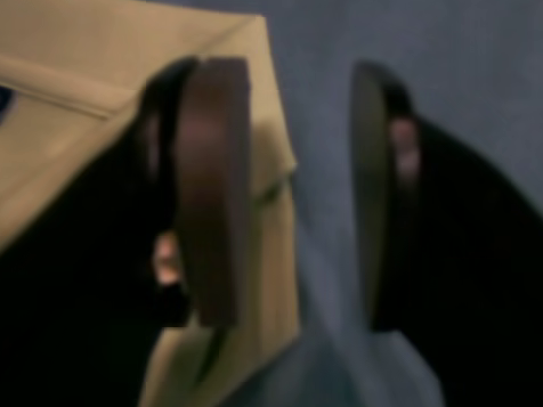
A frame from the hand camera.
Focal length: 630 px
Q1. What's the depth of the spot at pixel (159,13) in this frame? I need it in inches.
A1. 7.5

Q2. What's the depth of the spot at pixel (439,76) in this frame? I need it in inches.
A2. 5.9

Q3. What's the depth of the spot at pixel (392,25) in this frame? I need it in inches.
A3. 6.2

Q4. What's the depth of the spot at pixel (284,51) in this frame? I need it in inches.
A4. 6.7

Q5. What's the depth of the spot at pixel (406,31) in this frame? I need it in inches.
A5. 6.1

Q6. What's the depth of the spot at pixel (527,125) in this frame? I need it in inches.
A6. 5.5

